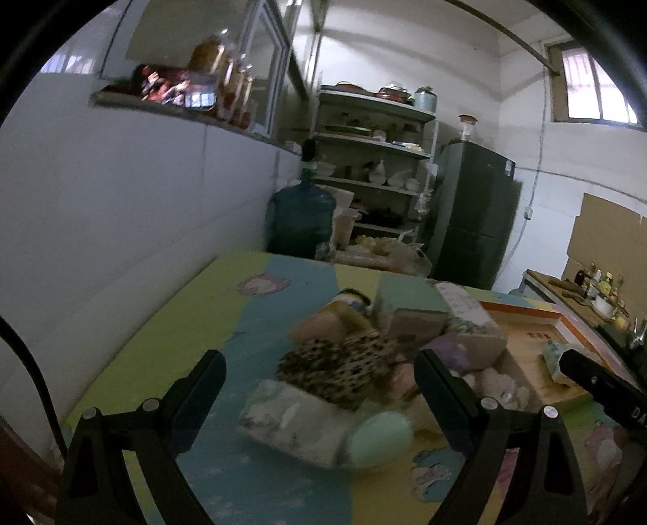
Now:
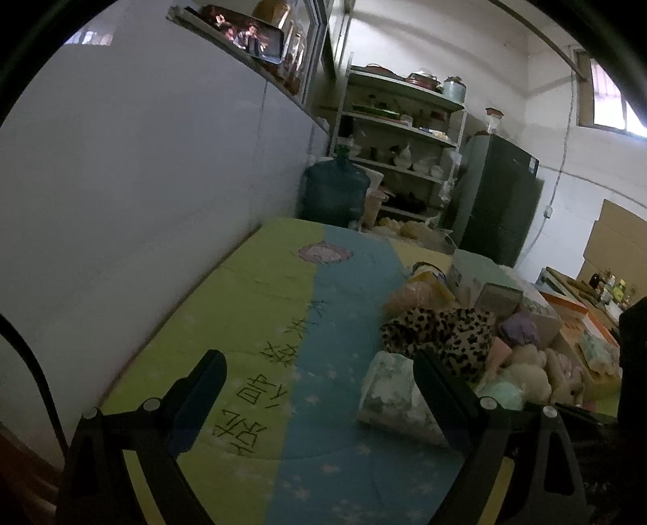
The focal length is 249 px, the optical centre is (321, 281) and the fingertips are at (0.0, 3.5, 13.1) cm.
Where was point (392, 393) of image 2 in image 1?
[263, 415]
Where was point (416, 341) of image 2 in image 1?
[310, 370]
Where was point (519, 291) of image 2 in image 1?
[444, 313]
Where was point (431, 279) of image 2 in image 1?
[342, 307]
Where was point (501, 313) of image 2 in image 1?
[425, 336]
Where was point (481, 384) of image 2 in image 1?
[360, 414]
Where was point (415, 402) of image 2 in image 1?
[284, 423]
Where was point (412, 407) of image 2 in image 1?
[280, 428]
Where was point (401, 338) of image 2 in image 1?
[300, 366]
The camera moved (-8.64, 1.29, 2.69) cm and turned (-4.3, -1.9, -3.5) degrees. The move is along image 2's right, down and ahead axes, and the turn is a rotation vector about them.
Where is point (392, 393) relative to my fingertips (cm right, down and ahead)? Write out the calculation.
Match in image 1: (263, 415)
Lens distortion: too large to triangulate
Estimated depth ≈ 14.0 cm
Right of the camera ≈ 4.4 cm
Down from the camera ≈ 7.0 cm
Offset = (right, down, depth) − fingertips = (4.4, 7.0, 14.0) − (0.0, 3.5, 13.1) = (4.4, 3.5, 0.9) cm
Between the fingers? no
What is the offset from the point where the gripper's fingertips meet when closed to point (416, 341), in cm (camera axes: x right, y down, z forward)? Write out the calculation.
Match in image 1: (310, 370)
Lens distortion: too large to triangulate
Estimated depth ≈ 18.9 cm
Right of the camera ≈ 7.8 cm
Down from the camera ≈ 5.0 cm
Offset = (right, down, depth) − fingertips = (7.8, 5.0, 18.9) − (0.0, 3.5, 13.1) = (7.8, 1.5, 5.8) cm
Between the fingers? no
